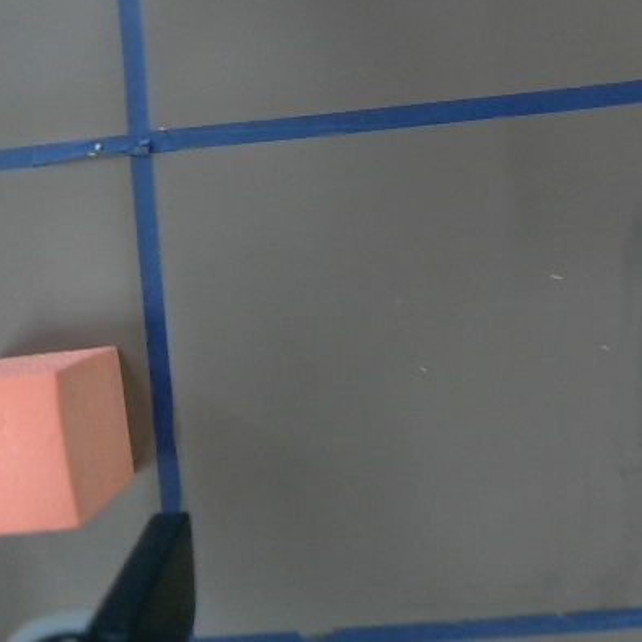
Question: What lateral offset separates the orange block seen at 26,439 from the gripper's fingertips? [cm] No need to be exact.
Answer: left: 14

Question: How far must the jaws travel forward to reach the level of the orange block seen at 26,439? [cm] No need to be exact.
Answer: 13

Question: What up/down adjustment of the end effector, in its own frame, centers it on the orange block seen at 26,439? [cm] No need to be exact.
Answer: down: 3

